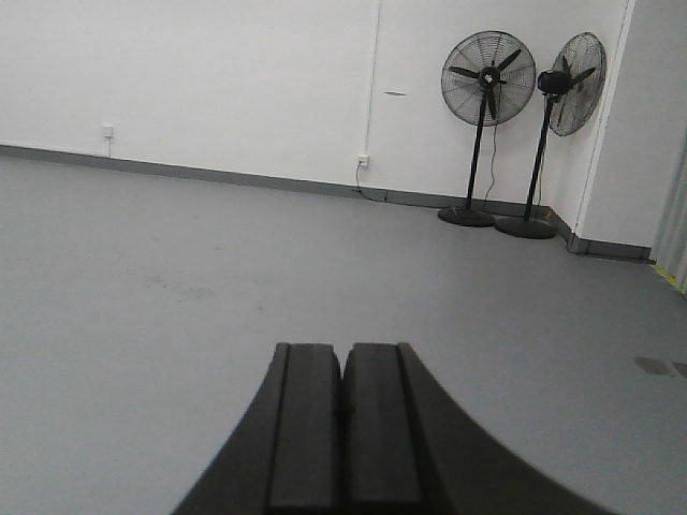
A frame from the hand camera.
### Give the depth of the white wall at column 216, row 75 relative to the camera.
about 3.99 meters

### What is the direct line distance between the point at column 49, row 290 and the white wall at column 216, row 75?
about 2.30 meters

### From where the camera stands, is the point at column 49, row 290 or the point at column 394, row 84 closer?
the point at column 49, row 290

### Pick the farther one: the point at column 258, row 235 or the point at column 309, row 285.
the point at column 258, row 235

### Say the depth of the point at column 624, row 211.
about 3.10 meters

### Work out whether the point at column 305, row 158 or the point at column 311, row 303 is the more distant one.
the point at column 305, row 158

